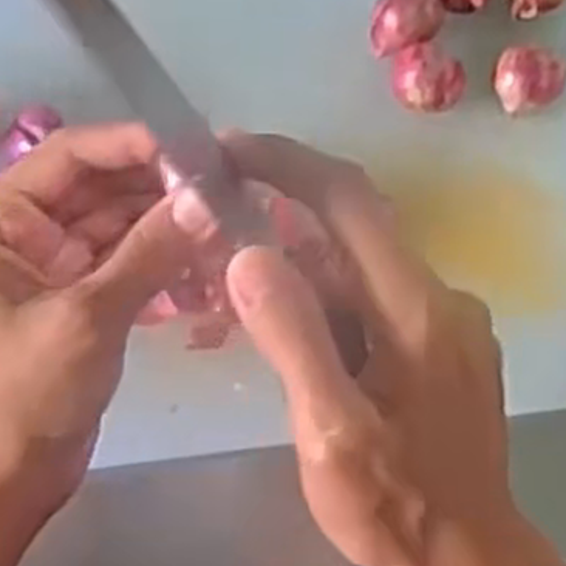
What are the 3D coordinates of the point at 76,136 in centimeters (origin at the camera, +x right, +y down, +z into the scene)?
(-6.1, -4.3, 35.7)

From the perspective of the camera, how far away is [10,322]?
332mm

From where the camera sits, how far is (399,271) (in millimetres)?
319

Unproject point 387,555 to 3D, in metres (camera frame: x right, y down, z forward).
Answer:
(0.027, 0.072, 0.319)

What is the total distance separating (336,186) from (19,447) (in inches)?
4.41

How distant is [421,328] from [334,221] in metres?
0.036

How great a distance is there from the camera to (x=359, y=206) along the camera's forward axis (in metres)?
0.323

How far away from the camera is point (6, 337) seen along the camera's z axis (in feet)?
1.083

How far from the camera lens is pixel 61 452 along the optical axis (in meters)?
0.337

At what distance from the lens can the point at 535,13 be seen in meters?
0.504

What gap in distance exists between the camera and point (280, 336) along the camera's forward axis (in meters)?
0.314

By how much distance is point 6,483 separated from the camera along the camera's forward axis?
331 mm

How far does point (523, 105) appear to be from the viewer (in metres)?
0.503

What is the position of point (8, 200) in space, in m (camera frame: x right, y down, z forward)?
(-0.079, -0.024, 0.346)

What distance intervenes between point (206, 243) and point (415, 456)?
0.279 ft
